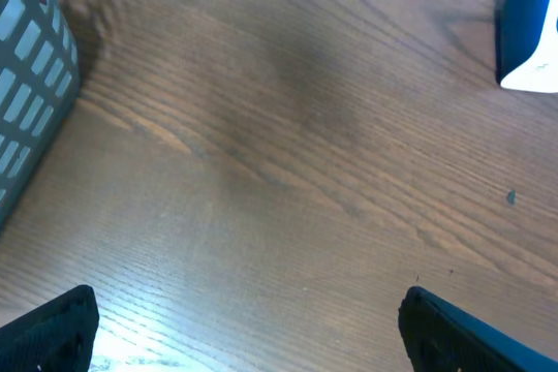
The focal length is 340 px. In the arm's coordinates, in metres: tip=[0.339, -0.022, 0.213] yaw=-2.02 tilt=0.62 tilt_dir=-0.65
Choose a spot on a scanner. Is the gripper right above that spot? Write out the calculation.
Scanner: pixel (538, 47)
Spot straight below the gripper: (209, 258)
Gap right in the image ≈ 0.308 m
Gap up in the image ≈ 0.205 m
Image right, in the arm's axes = (cos(yaw), sin(yaw)) = (cos(-2.02), sin(-2.02)) = (-0.434, -0.901)
Image up, in the arm's axes = (-sin(yaw), cos(yaw)) = (0.901, -0.434)
Move = gap right × image right + gap up × image up = 0.308 × (-0.434, -0.901) + 0.205 × (0.901, -0.434) = (0.051, -0.366) m
Target = tip + move = (0.339, -0.022) + (0.051, -0.366) = (0.390, -0.388) m
Distance to move = √(0.051² + (-0.366)²) = 0.370 m
Lined up (within 0.02 m)? 0.370 ≥ 0.02, so no
